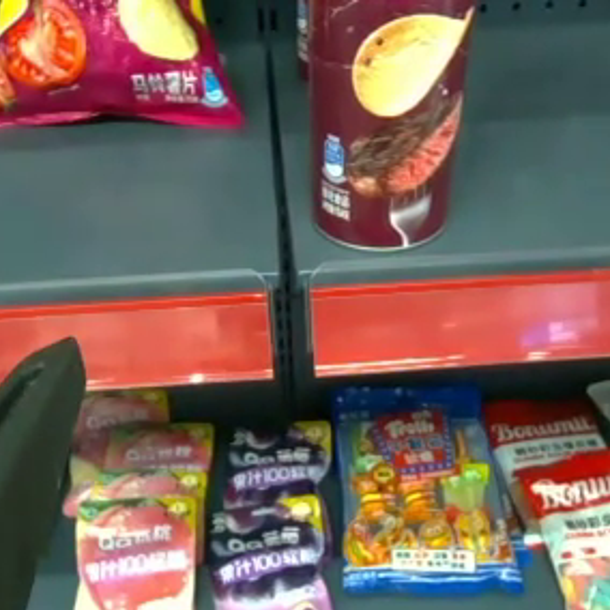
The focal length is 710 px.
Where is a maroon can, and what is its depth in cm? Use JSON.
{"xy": [387, 46], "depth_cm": 26.3}
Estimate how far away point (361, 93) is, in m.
0.277
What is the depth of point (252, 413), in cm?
76.8
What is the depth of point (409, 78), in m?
0.271
